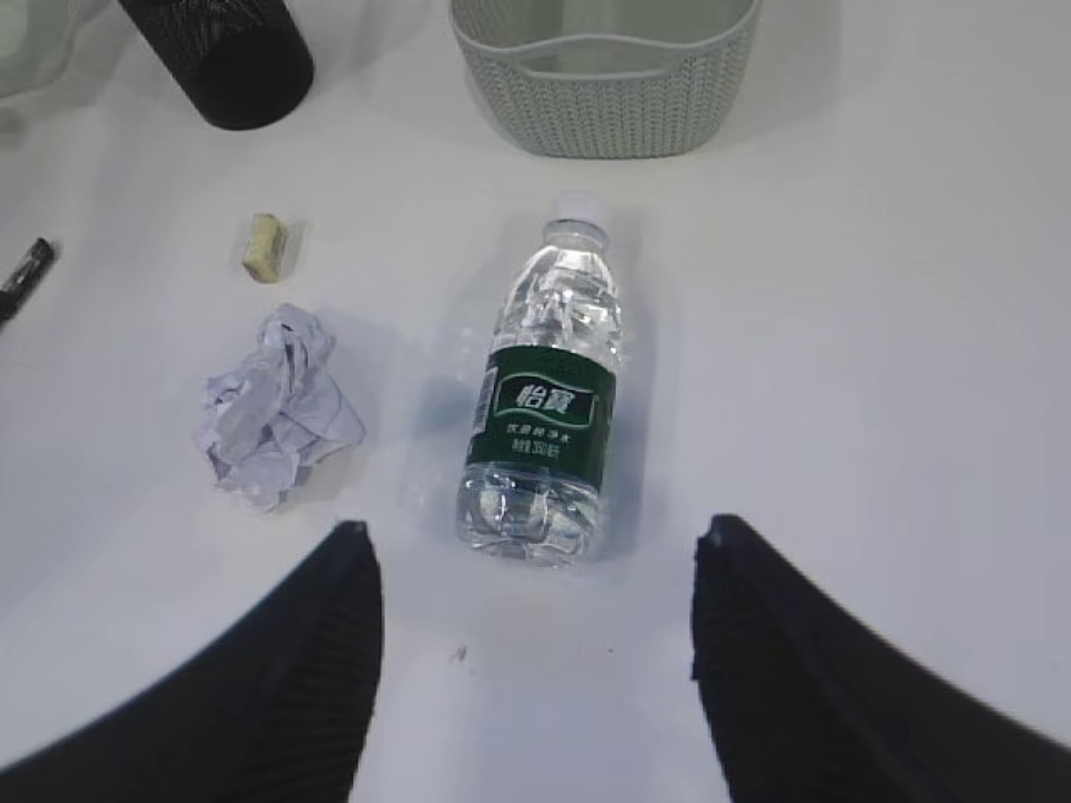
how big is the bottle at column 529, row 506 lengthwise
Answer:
177 millimetres
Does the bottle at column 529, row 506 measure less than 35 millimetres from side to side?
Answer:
No
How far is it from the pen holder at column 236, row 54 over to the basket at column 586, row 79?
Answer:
215 millimetres
